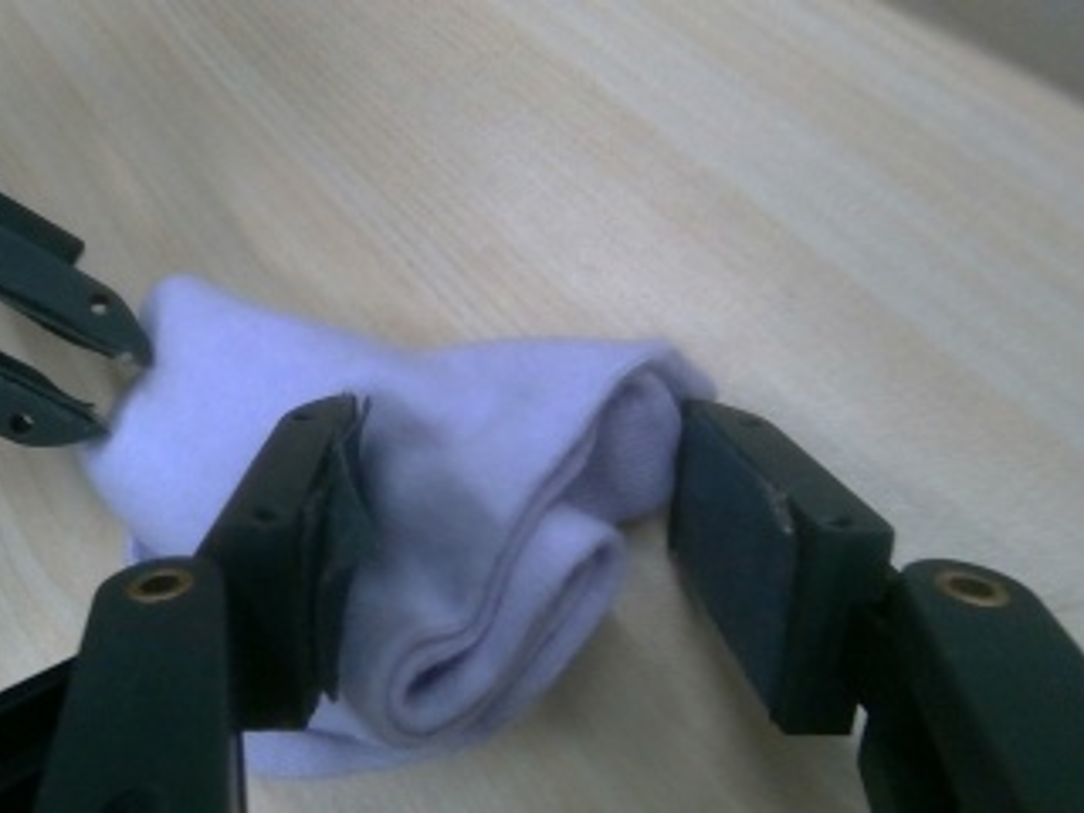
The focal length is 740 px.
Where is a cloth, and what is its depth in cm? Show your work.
Pixel: (523, 431)
Edges: (347, 771), (406, 351)
Apparent size = sqrt((406 - 347)**2 + (771 - 351)**2) = 424 px
True size ~ 5.5 cm
Depth = focal length * true size / apparent size = 740 * 5.5 / 424 = 9.6 cm
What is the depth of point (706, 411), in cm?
8.8
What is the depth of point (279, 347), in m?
0.11
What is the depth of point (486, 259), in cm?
13.6
